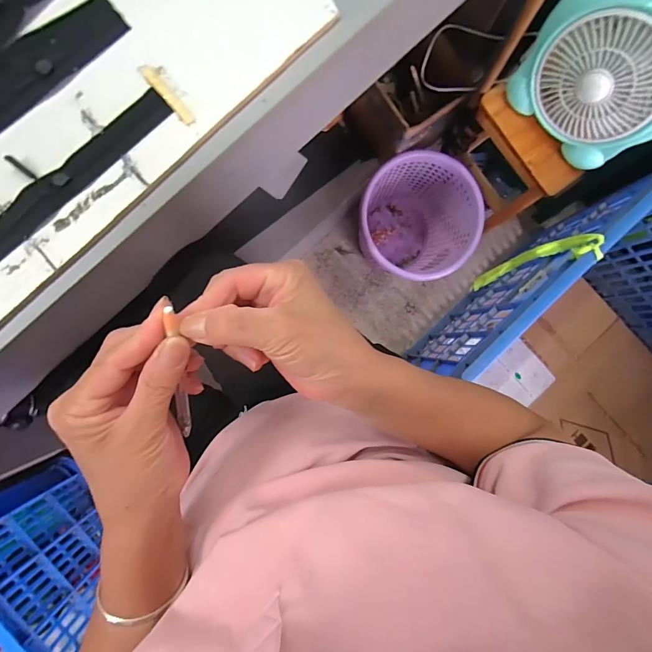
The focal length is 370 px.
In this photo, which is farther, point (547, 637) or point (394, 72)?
point (394, 72)

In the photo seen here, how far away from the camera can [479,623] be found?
0.153 metres

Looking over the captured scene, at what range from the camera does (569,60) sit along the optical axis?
559 mm

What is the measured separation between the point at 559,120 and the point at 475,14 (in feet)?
0.883

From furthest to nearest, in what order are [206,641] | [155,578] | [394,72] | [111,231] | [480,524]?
[394,72] > [111,231] > [155,578] > [206,641] > [480,524]

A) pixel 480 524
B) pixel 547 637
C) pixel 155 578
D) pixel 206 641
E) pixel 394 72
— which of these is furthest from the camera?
pixel 394 72

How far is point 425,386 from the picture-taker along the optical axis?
27.5cm

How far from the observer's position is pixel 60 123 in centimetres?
33.9

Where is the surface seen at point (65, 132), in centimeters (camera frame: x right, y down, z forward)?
(-23.8, -17.7, 34.0)

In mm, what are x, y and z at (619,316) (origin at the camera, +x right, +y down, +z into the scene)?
(845, -26, 1066)

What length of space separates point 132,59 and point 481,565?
0.472 metres

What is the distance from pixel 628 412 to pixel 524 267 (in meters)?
0.549

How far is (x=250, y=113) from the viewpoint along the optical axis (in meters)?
0.357

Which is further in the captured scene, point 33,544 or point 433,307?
point 433,307

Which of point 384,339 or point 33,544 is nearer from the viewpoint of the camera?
point 33,544

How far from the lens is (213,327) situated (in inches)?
8.31

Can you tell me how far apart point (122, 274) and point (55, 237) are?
0.068m

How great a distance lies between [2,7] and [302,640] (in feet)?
1.784

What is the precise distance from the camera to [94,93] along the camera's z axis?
34.6 centimetres

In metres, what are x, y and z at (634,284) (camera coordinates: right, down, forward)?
(0.798, -0.107, 0.961)

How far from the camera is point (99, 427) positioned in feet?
0.709

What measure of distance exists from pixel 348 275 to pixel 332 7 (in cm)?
76.5

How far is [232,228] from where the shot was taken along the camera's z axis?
3.068 feet
